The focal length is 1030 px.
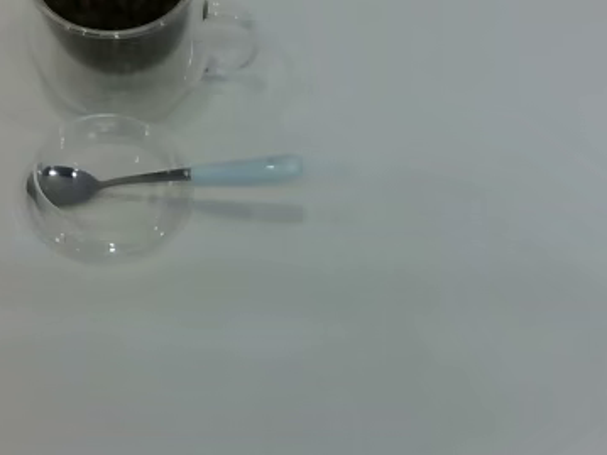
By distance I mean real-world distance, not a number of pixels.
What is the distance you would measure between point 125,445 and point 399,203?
0.200 metres

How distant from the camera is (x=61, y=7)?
53.9 cm

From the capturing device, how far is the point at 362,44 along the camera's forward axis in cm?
63.2

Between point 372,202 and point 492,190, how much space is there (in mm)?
69

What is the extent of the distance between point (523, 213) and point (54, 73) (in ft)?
0.911

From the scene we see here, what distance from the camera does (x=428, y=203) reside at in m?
0.570

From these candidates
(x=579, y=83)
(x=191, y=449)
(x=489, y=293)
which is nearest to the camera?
(x=191, y=449)

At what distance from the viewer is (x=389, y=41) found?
0.635 meters

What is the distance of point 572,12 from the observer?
659 mm

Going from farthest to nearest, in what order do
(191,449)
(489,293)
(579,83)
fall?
(579,83) → (489,293) → (191,449)

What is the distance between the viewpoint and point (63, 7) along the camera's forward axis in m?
0.539

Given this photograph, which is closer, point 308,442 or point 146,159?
point 308,442

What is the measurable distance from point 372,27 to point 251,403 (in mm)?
261

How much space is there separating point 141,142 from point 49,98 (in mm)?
61

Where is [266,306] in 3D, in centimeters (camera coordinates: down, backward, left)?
(4.1, -52.7, 1.9)

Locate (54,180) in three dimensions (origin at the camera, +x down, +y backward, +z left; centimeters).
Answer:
(-2.5, -55.6, 13.4)

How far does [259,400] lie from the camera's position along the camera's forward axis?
19.58 inches

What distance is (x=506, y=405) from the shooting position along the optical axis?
50.5 cm

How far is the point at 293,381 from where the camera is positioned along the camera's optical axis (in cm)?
50.4

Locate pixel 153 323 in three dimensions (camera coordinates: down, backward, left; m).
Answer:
(0.049, -0.516, 0.076)

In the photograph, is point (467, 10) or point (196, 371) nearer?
point (196, 371)

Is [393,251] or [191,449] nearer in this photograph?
[191,449]

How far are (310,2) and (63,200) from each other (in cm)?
20.6
